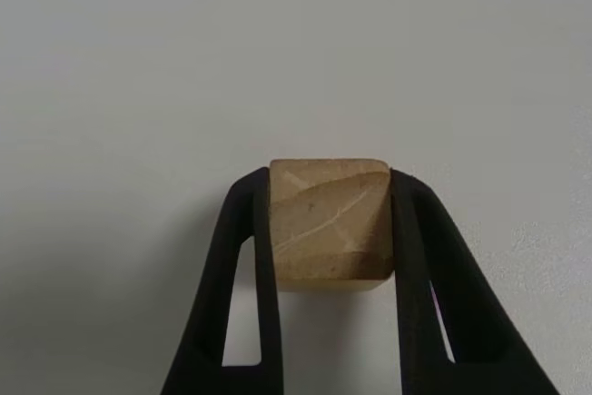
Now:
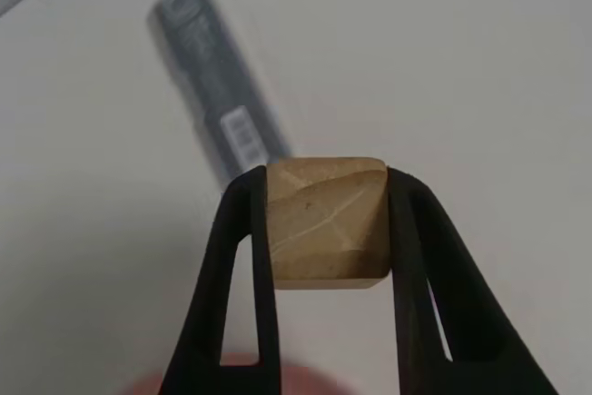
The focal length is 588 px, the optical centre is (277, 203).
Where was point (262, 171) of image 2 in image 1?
on the gripper
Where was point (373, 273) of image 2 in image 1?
on the gripper
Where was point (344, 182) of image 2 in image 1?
moved
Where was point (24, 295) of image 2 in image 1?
out of view
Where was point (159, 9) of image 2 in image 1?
out of view
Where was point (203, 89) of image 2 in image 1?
out of view
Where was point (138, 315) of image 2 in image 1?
out of view
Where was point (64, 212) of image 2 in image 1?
out of view
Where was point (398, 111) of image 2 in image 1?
out of view
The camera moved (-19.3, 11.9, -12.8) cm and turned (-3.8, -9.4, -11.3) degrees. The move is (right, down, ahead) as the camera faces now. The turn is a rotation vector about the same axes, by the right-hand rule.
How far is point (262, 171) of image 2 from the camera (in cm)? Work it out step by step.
Same point in image 1: it moves with the camera, so can't triangulate
Depth by eye ≈ 10.8 cm
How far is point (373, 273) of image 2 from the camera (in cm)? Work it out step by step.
Same point in image 1: it moves with the camera, so can't triangulate
Depth by eye ≈ 10.4 cm
